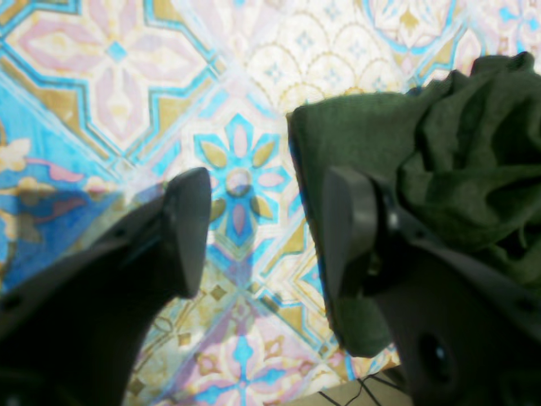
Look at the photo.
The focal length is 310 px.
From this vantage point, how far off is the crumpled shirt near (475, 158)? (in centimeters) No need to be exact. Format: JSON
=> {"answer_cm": 19}
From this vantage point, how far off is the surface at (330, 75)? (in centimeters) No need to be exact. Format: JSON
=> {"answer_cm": 20}
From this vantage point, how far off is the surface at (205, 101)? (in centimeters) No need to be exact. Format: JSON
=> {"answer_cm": 17}
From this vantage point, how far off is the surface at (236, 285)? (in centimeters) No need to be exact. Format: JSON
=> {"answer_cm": 19}
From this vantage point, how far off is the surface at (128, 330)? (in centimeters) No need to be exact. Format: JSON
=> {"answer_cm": 8}
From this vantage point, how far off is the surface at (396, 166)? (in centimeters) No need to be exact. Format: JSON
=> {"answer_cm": 19}
